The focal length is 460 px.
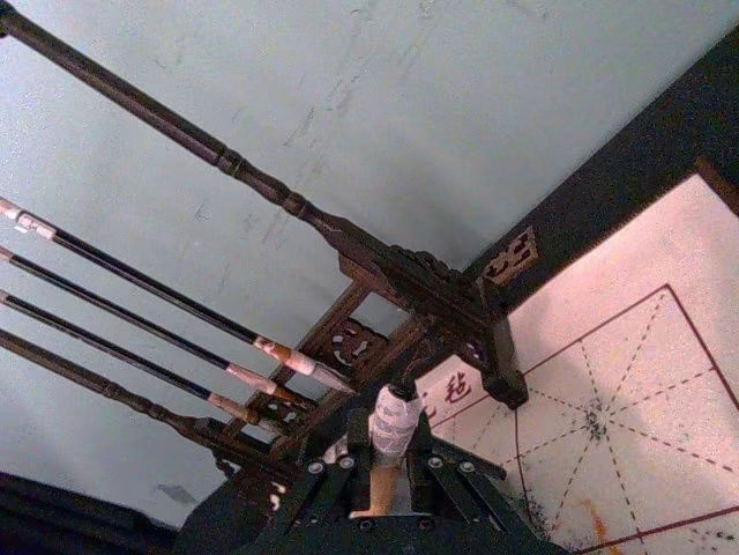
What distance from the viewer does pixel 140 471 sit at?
29.49 inches

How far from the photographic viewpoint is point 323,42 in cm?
29.7

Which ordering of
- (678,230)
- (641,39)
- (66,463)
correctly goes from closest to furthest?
1. (678,230)
2. (641,39)
3. (66,463)

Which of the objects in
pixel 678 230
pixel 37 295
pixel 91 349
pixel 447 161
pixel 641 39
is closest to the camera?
pixel 678 230

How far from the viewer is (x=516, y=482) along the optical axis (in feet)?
0.742

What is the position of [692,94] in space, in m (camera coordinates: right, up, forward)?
(0.190, 0.107, 0.262)

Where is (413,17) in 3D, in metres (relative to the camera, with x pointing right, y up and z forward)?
(0.030, 0.162, 0.282)

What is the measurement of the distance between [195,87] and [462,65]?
0.188 m

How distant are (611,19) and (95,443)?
2.713 feet

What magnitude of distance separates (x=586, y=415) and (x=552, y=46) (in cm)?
22.1

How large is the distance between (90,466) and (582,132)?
2.841 feet

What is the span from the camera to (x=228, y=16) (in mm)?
293

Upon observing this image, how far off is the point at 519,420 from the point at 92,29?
37.0cm

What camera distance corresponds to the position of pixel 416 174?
35.0 centimetres

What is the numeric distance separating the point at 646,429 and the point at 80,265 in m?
0.490

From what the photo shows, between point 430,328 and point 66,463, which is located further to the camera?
point 66,463

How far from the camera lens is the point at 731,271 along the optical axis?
0.188 metres

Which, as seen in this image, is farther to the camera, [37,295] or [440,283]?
[37,295]

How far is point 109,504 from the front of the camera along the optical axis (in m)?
0.840

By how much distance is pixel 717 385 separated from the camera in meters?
0.170

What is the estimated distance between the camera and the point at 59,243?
26.5 cm

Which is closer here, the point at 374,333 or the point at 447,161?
the point at 374,333

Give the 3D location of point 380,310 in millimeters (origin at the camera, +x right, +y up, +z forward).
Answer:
(13, -31, 435)
